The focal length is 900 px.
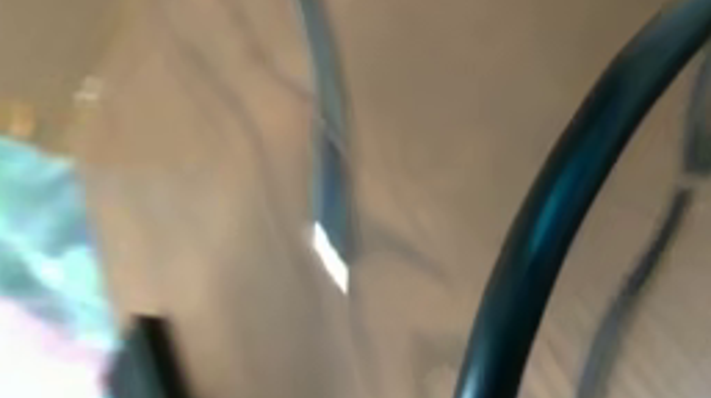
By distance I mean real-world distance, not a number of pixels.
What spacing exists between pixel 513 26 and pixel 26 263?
76.0cm

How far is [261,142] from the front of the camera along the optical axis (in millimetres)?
585

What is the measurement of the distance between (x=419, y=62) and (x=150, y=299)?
1.014 ft

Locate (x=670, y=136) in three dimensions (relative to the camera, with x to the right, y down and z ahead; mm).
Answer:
(117, -23, 322)

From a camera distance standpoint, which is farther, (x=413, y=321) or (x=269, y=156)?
(x=269, y=156)

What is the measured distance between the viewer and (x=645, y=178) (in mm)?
327

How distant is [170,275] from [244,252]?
10.6 centimetres

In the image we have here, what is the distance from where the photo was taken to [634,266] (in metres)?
0.321

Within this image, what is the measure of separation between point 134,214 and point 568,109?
0.454 m

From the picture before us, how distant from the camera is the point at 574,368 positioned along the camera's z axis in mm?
332

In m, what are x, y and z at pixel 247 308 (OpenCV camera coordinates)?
(-0.064, 0.066, 0.550)

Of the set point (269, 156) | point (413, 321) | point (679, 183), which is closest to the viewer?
point (679, 183)

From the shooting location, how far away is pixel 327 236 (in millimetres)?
497

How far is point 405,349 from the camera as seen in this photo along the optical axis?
41.8cm

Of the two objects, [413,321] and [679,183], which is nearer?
[679,183]

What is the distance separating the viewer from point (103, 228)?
0.788 meters

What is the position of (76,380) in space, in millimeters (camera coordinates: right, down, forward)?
(-340, 224, 1132)

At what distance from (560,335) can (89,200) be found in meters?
0.586

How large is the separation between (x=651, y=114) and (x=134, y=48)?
59.8 cm

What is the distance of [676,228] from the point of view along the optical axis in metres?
0.310

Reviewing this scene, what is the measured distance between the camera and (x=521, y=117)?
39.2 cm

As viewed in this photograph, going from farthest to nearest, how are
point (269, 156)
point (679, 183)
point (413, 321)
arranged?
point (269, 156) → point (413, 321) → point (679, 183)
